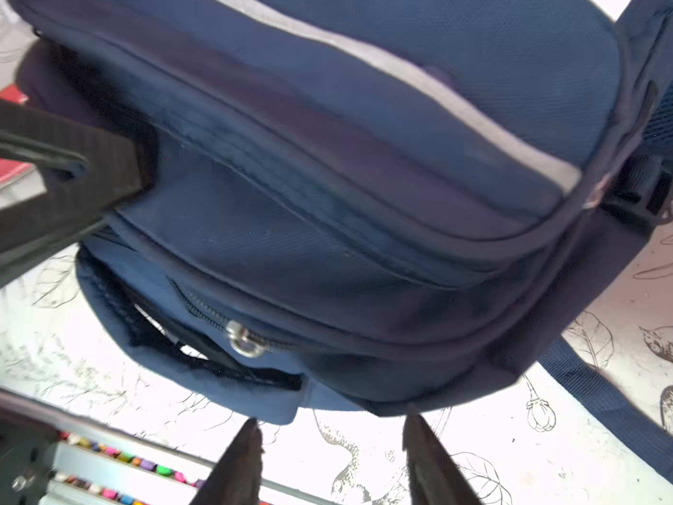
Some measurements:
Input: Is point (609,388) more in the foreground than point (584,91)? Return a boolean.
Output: false
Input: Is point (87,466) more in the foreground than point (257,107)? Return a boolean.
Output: false
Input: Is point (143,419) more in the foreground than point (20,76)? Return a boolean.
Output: false
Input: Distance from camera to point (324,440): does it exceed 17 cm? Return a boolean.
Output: true
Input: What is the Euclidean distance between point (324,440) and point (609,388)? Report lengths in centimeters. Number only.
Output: 20.4
